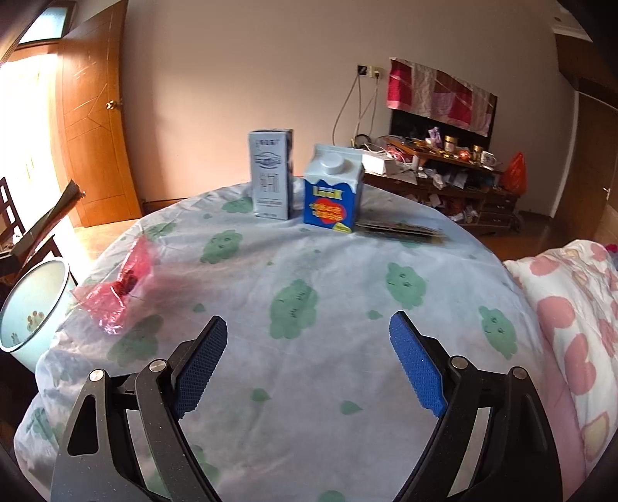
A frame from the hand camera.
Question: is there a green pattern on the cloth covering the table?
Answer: yes, the pale cloth has green shapes printed on it.

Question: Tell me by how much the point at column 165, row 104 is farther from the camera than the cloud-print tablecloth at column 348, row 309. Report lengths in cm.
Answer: 102.3 centimeters.

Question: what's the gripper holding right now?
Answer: it isn't holding anything, there's nothing between its fingers.

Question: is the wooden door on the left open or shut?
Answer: it's open

